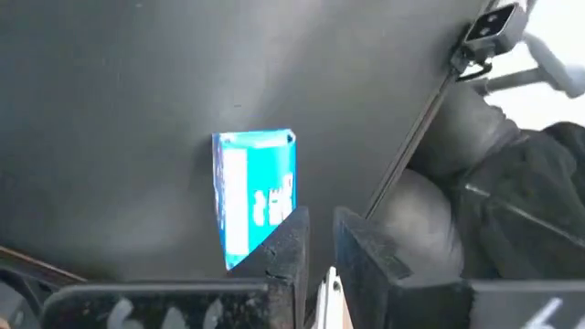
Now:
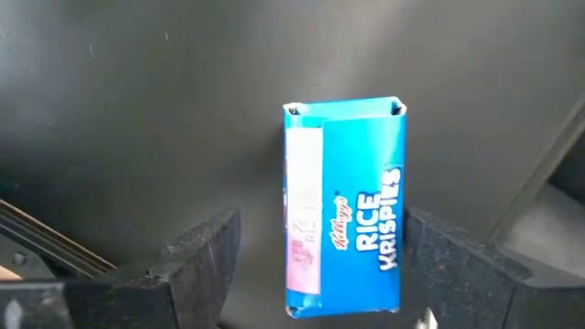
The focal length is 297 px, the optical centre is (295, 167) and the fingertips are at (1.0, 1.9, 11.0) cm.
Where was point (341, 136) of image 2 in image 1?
[258, 157]
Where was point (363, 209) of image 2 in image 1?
[272, 199]
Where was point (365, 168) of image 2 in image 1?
[272, 175]
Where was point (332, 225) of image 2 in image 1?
[252, 213]
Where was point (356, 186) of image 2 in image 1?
[268, 186]
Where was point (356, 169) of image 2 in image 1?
[268, 176]
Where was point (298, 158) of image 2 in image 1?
[231, 170]
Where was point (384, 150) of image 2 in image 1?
[283, 164]
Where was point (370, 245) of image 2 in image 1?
[277, 220]
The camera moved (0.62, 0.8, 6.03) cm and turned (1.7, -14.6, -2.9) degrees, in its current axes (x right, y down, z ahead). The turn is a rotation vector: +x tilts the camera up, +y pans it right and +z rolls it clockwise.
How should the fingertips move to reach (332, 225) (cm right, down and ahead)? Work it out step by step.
In image 1: (252, 213)
Lens distortion: small
Without the rotation = (252, 213) rotated by (-1.7, 14.6, 2.9) degrees = (326, 222)
Disparity in x = 326 - 332 = -6 px, too small to triangulate
Estimated depth ≈ 10.4 cm
Right of the camera = (x - centre x) · depth / focal length = (332 - 295) · 10.4 / 297 = 1.3 cm
Down from the camera = (y - centre y) · depth / focal length = (225 - 167) · 10.4 / 297 = 2.0 cm
Offset = (right, down, depth) - fingertips = (1.3, 2.0, 10.4) - (1.0, 1.9, 11.0) = (0.3, 0.1, -0.6) cm
Between the fingers? yes
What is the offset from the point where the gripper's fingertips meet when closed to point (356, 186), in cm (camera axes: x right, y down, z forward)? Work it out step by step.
In image 1: (268, 186)
Lens distortion: small, but the shift is too small to rely on once the turn is undone
Estimated depth ≈ 10.2 cm
Right of the camera = (x - centre x) · depth / focal length = (356 - 295) · 10.2 / 297 = 2.1 cm
Down from the camera = (y - centre y) · depth / focal length = (186 - 167) · 10.2 / 297 = 0.7 cm
Offset = (right, down, depth) - fingertips = (2.1, 0.7, 10.2) - (1.0, 1.9, 11.0) = (1.1, -1.2, -0.8) cm
Between the fingers? maybe
